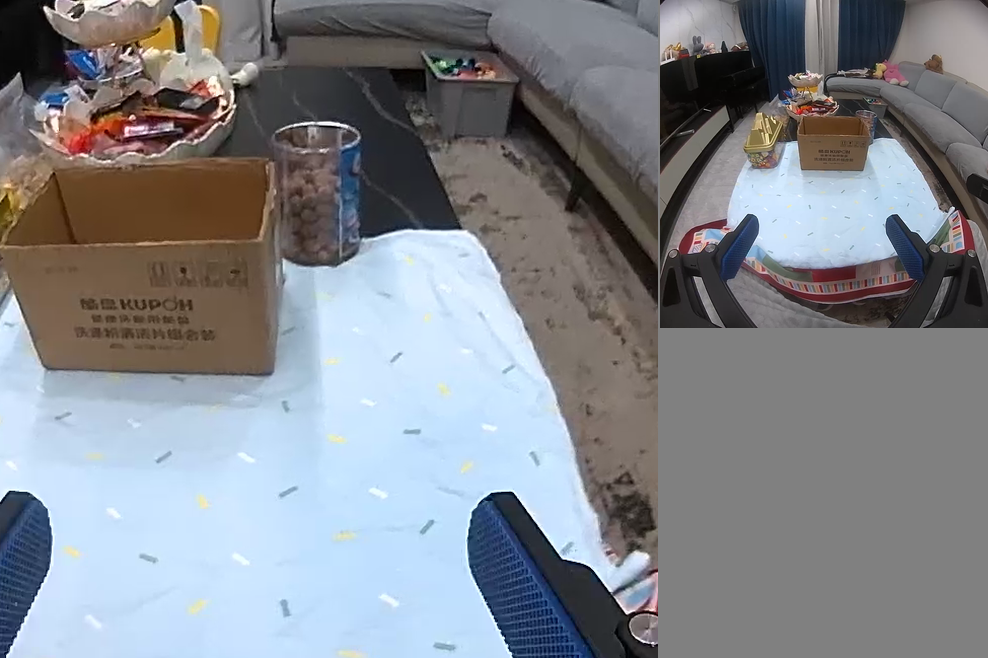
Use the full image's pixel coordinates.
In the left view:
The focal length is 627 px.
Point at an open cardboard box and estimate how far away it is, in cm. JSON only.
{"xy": [156, 275], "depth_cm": 51.3}
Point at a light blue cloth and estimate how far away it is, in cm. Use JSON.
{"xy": [211, 488], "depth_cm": 49.1}
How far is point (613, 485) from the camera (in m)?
0.892
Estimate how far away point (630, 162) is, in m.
1.064
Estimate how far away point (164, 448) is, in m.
0.528
